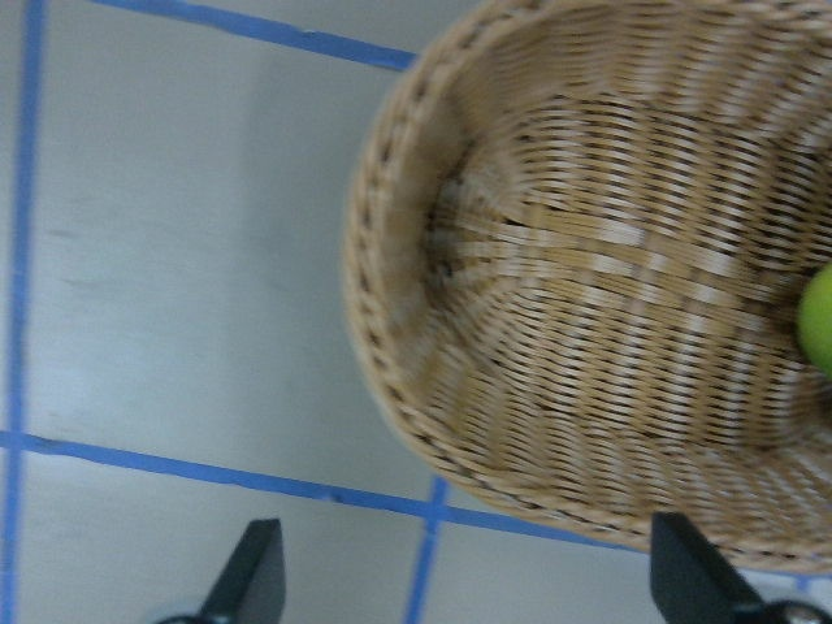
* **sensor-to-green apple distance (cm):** 31.2
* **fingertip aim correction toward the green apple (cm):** right by 18.9 / up by 4.0
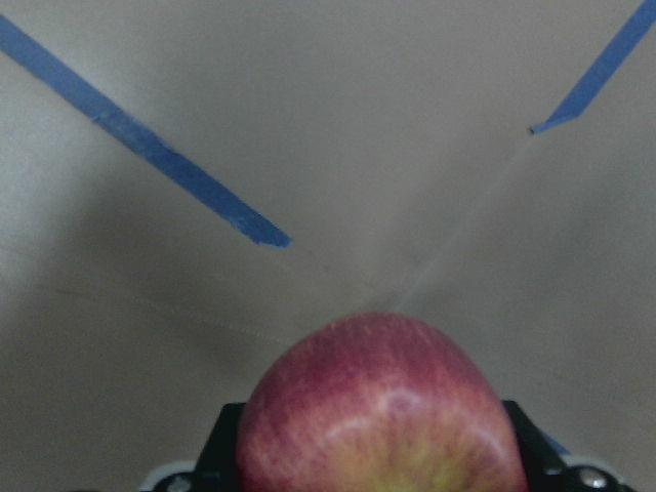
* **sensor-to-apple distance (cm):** 12.0
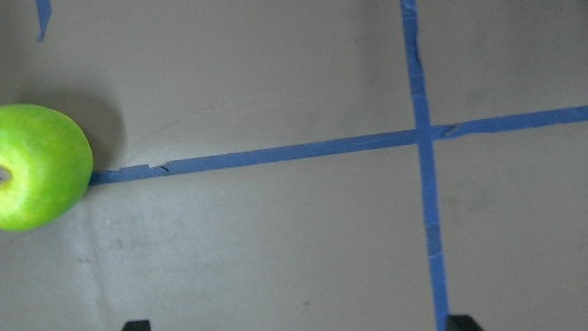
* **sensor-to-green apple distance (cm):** 28.0
